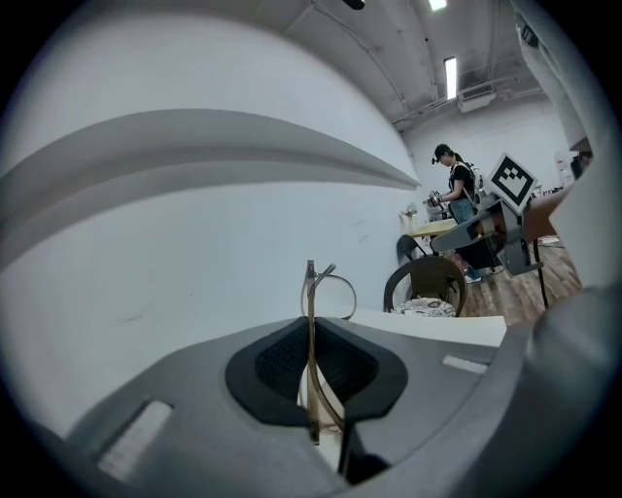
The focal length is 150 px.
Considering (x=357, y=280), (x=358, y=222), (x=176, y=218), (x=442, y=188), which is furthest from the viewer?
(x=442, y=188)

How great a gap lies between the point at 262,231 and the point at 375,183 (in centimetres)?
118.5

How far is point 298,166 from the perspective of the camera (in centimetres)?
63.7

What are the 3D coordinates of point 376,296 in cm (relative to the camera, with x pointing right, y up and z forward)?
(44.6, -34.2, 91.9)

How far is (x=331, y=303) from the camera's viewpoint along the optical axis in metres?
0.64

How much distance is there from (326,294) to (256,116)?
2.324 ft

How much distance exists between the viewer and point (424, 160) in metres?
3.14

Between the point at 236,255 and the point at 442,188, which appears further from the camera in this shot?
the point at 442,188

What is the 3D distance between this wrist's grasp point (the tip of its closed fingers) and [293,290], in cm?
43.6

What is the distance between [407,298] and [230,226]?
1693 mm

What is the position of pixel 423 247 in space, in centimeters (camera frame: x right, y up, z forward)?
(180.9, -2.6, 202.8)

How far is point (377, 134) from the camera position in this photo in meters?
1.19

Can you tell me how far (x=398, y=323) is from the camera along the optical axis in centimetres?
37.9

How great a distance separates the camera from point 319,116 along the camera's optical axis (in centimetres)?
55.1

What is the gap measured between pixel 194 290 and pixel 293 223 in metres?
0.40

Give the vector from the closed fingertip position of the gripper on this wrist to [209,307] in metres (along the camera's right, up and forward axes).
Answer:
(-0.288, -0.118, 0.231)

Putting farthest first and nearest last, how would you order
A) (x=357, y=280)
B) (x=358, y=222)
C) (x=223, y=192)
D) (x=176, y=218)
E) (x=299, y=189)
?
(x=358, y=222), (x=357, y=280), (x=299, y=189), (x=223, y=192), (x=176, y=218)

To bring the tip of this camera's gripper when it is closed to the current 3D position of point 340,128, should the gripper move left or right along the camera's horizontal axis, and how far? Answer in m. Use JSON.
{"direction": "right", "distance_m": 0.152}

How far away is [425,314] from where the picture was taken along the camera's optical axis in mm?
759

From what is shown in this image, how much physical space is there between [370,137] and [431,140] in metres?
3.93

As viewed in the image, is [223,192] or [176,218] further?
[223,192]

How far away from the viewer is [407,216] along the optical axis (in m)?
1.53

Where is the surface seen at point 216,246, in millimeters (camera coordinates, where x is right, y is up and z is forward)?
(-273, -2, 380)

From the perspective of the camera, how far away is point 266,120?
374 mm

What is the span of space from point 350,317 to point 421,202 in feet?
12.71

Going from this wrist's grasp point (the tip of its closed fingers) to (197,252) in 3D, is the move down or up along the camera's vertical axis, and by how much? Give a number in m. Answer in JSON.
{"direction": "up", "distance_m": 0.036}

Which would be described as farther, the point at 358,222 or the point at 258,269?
the point at 358,222
